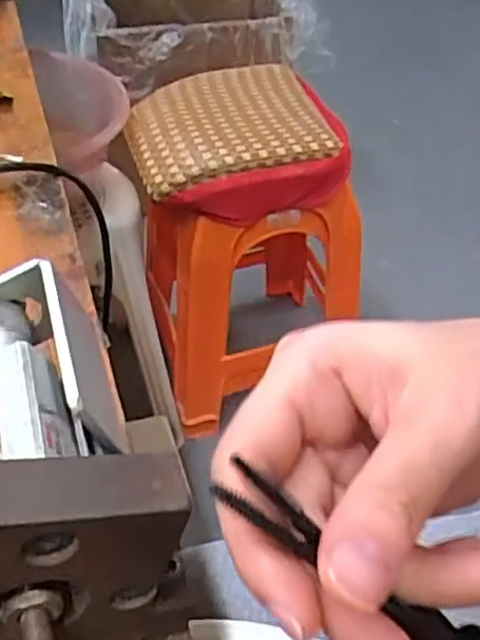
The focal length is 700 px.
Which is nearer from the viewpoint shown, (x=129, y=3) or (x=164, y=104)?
(x=164, y=104)

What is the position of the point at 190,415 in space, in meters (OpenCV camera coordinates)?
(-0.086, 0.167, 1.208)

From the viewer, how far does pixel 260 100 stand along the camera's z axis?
3.477 ft

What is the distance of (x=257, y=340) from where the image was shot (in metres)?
1.536

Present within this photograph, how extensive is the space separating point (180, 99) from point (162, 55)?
48.5 cm

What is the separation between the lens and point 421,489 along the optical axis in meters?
0.159

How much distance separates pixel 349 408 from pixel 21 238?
29.3 centimetres

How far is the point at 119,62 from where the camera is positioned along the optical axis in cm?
152.6

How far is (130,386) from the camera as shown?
146.8 cm

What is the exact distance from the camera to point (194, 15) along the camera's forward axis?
6.105ft

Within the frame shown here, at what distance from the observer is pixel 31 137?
514 millimetres

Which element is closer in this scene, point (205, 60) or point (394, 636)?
point (394, 636)

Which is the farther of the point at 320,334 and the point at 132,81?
the point at 132,81

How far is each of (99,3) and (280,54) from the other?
16.62 inches

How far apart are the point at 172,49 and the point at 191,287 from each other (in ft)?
2.051

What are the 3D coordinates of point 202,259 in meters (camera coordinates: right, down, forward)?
(-0.057, -0.090, 1.050)

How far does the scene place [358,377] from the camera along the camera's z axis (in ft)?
0.621

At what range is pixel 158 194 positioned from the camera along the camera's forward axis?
0.966 meters

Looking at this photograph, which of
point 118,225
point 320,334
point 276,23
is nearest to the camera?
point 320,334

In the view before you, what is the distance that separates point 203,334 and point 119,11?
103.5 centimetres

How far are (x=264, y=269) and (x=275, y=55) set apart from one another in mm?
529

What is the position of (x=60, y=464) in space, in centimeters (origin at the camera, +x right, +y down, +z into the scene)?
(-4.6, 3.7, 17.7)

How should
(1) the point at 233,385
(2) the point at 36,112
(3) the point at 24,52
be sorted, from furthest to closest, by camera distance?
1. (1) the point at 233,385
2. (3) the point at 24,52
3. (2) the point at 36,112
